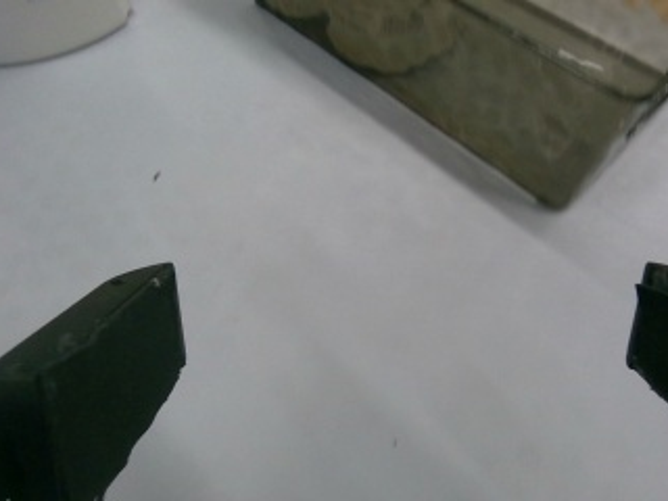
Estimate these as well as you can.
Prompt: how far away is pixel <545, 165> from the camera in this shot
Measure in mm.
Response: 211mm

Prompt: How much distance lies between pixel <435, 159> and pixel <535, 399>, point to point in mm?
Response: 133mm

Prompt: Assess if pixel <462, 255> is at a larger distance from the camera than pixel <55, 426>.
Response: yep

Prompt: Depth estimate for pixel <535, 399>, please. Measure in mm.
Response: 184mm

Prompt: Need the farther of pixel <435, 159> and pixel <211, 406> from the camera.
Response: pixel <435, 159>

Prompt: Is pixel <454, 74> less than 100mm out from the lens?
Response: nope

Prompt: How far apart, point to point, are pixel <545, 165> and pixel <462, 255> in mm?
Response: 58mm

